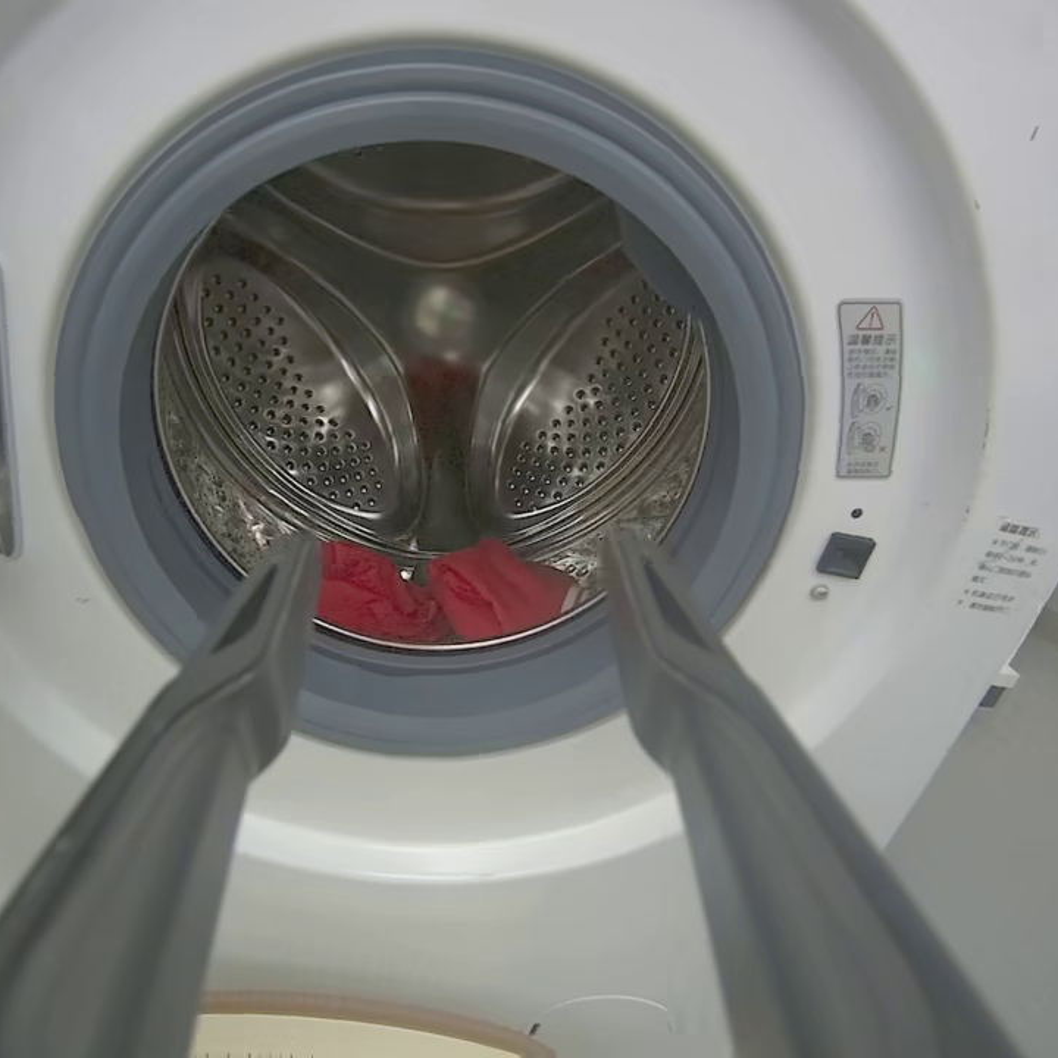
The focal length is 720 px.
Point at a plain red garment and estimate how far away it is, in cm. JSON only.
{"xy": [501, 592], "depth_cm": 57.9}
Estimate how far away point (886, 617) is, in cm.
36.5
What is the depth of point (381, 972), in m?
0.477
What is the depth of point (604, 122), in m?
0.275
